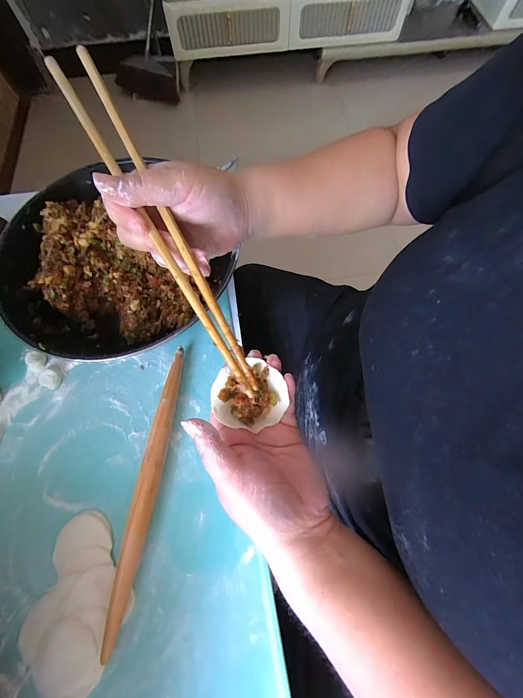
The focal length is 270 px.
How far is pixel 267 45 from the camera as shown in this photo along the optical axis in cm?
138.8

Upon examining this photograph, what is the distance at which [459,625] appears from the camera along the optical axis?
13.9 cm

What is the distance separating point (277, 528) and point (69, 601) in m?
0.29

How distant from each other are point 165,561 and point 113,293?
0.36m

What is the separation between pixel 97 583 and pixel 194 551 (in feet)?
0.34

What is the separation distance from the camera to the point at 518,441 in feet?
0.43

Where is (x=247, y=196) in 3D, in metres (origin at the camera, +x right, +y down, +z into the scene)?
(-0.011, -0.123, 0.221)

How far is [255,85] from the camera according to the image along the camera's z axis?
59.29 inches

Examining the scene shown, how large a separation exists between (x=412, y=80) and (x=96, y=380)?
84.41 inches

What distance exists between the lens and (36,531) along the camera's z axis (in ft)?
1.06

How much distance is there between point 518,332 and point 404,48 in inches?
85.24

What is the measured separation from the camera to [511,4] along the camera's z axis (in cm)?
136.3

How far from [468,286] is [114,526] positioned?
1.356 ft

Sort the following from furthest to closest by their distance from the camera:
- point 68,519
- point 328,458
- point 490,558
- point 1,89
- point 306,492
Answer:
point 1,89 → point 68,519 → point 328,458 → point 306,492 → point 490,558

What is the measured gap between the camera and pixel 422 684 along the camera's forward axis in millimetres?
154

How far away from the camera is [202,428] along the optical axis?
0.621 feet

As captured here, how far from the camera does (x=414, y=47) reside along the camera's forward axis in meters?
1.46

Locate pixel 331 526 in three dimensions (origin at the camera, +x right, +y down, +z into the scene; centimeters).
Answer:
(4.7, 12.0, 18.6)

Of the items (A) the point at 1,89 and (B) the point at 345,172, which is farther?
(A) the point at 1,89

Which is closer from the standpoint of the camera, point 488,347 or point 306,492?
point 488,347

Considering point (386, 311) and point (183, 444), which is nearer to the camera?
point (386, 311)

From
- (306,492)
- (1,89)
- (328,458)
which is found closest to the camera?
(306,492)

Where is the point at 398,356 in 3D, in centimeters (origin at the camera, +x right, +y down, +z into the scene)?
(9.3, 0.5, 18.6)
